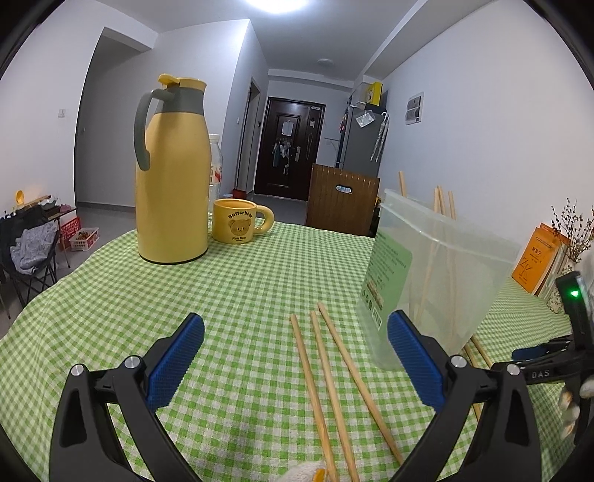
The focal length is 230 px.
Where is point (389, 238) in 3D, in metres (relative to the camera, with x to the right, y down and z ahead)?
(0.103, -0.012, 0.234)

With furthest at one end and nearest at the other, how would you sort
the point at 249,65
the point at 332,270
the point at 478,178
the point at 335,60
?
the point at 335,60 → the point at 249,65 → the point at 478,178 → the point at 332,270

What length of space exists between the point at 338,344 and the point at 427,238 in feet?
0.524

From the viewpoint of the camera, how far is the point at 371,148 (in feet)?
9.019

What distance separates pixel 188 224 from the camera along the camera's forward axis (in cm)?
34.8

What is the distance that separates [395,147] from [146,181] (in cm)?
271.4

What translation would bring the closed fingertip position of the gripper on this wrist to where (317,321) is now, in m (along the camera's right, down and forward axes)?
(0.030, 0.057, 0.154)

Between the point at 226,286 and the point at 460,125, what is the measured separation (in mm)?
1790

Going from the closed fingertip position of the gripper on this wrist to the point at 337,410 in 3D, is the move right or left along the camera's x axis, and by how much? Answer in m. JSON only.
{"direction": "right", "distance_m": 0.038}

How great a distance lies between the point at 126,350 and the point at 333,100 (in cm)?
503.7

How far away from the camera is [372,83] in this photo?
278.3 centimetres

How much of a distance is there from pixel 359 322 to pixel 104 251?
0.466 metres

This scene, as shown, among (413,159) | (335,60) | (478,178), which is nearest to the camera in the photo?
(478,178)

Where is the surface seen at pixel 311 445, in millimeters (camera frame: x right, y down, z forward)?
(14, 158, 134)

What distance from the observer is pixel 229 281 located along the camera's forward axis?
0.339 metres

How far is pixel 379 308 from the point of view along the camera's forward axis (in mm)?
238

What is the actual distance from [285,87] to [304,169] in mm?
1861

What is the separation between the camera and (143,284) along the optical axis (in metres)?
0.282

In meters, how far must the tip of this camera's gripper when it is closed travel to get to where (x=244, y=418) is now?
0.116

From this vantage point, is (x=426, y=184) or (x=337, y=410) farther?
(x=426, y=184)

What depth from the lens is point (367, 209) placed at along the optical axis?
4.064 feet

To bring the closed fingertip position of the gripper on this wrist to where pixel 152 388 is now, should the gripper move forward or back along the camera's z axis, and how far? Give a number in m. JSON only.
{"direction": "back", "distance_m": 0.075}

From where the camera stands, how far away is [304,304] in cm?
32.0

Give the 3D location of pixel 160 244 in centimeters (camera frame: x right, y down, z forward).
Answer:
(-22.1, -1.0, 33.0)

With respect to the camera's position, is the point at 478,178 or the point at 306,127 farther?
the point at 306,127

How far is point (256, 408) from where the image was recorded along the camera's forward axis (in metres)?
0.163

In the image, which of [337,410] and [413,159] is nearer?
[337,410]
